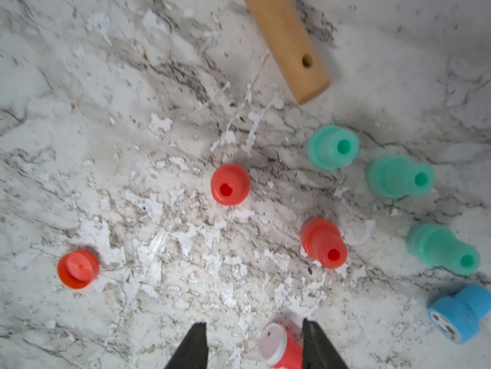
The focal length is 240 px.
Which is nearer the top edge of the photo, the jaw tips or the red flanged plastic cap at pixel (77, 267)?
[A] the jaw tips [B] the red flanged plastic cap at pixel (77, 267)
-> B
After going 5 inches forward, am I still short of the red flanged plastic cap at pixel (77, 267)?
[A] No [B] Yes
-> A
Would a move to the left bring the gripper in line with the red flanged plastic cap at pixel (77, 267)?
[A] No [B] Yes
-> B
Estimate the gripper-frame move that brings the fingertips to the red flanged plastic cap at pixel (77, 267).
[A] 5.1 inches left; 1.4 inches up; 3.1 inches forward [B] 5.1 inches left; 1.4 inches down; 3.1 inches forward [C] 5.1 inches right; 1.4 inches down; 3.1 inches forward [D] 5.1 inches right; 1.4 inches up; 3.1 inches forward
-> B
